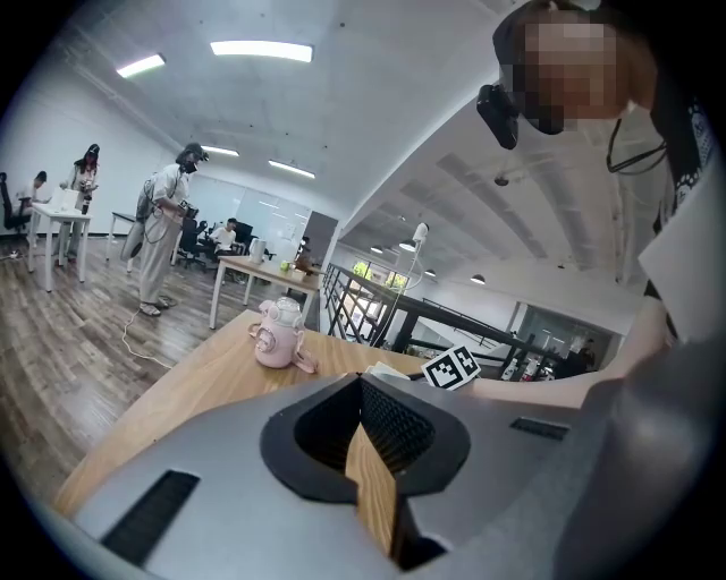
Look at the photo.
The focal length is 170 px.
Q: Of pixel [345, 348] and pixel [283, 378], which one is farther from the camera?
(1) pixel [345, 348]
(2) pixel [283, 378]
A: (1) pixel [345, 348]
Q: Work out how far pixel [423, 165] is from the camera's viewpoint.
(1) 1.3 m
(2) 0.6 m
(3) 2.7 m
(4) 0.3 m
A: (1) 1.3 m
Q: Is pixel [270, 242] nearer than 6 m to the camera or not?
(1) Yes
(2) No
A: (1) Yes
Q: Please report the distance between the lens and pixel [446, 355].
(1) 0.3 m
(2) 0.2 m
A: (1) 0.3 m
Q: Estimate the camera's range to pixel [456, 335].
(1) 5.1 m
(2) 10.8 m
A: (1) 5.1 m
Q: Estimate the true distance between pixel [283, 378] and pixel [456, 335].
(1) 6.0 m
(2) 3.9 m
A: (1) 6.0 m
